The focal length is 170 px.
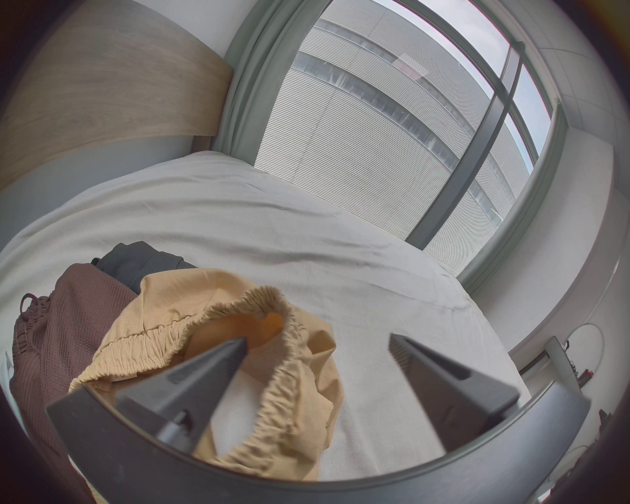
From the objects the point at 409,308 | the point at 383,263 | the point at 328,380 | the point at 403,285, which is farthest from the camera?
the point at 383,263

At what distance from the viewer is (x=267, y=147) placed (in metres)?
0.920

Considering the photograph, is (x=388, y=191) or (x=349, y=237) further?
(x=388, y=191)

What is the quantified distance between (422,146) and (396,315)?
1.193 m

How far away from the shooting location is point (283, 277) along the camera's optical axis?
311 millimetres

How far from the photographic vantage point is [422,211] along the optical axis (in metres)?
1.226

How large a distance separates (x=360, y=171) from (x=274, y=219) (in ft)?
2.755

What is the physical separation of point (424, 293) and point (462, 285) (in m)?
1.354

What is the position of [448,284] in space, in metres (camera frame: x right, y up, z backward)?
(0.805, -0.198, -0.853)

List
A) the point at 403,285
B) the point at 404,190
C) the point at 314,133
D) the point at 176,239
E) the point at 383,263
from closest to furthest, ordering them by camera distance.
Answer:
the point at 176,239
the point at 403,285
the point at 383,263
the point at 314,133
the point at 404,190

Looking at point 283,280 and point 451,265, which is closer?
point 283,280

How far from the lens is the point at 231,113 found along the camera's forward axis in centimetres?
68.1

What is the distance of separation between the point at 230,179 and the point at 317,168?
63.3cm

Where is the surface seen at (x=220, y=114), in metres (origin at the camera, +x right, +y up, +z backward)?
(-0.505, 0.742, -0.681)

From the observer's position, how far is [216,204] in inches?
15.24

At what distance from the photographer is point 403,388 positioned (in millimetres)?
222

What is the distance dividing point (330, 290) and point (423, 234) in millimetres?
1243

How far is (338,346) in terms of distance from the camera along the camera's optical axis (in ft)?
0.807

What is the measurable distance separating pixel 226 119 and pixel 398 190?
1.196m

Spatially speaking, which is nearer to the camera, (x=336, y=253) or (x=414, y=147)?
(x=336, y=253)

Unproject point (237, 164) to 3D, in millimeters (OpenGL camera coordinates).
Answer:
(-390, 441, -750)

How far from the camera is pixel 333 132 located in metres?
0.899

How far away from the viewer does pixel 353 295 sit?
0.366 m
